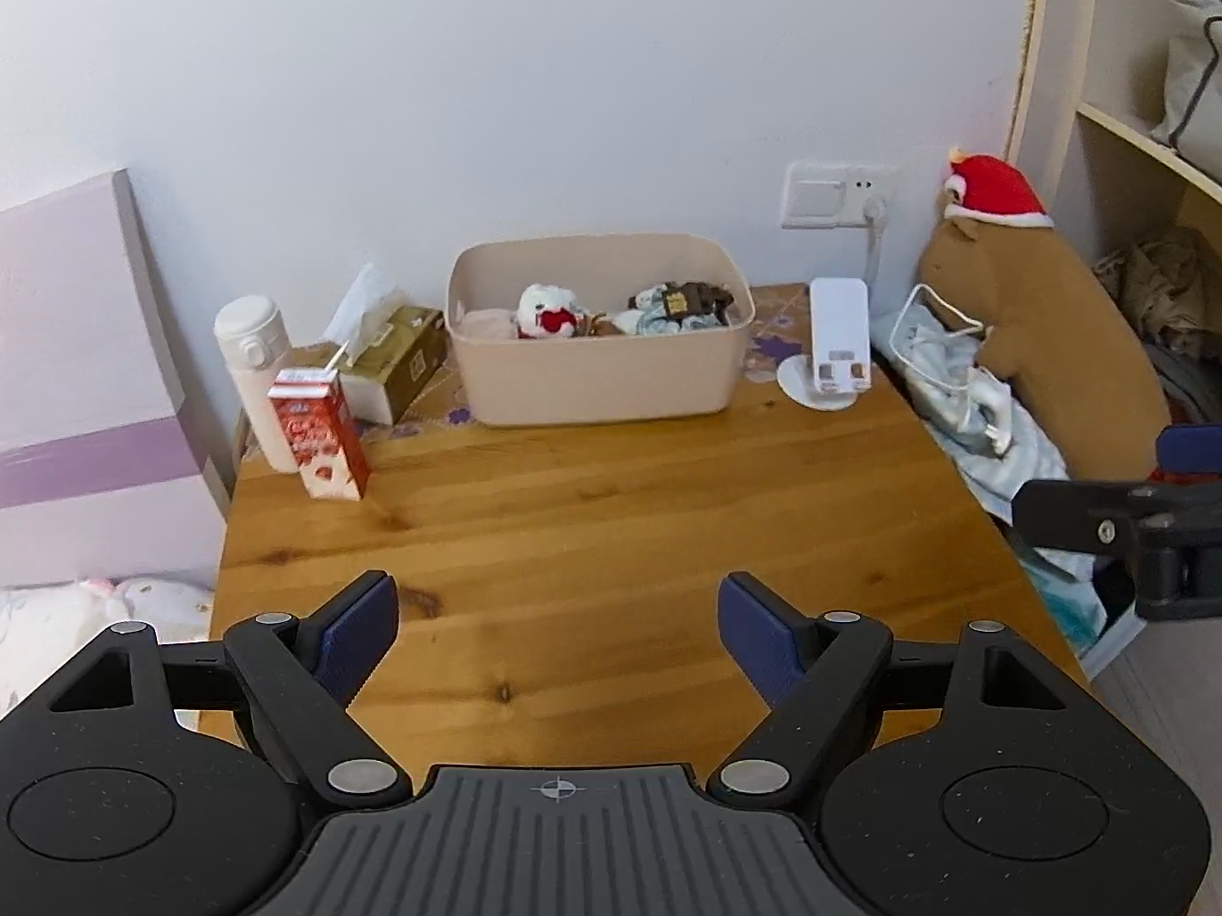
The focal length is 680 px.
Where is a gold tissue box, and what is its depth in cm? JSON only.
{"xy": [397, 363], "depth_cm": 66.6}
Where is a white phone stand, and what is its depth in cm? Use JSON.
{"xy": [833, 354], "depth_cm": 64.3}
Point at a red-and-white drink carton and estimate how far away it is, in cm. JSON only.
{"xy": [318, 434], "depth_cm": 55.1}
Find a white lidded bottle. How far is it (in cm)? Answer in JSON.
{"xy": [256, 367], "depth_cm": 53.5}
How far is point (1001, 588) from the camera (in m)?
0.500
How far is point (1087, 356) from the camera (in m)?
0.608
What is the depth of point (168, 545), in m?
0.783
